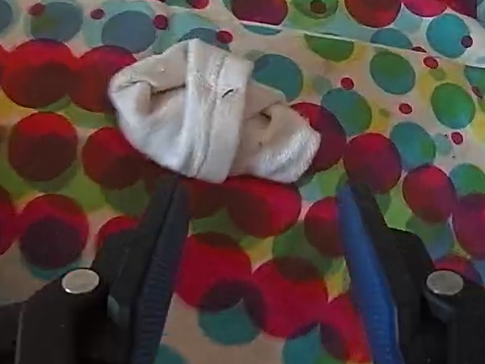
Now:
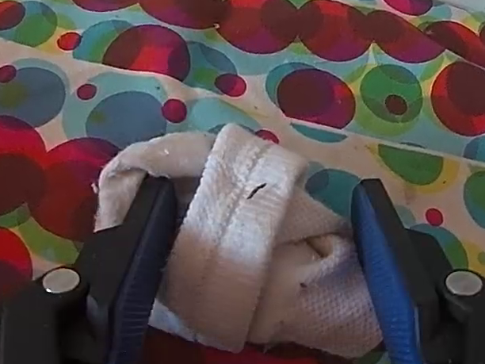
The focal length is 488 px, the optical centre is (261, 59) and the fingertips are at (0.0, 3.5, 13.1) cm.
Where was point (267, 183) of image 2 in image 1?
[233, 88]
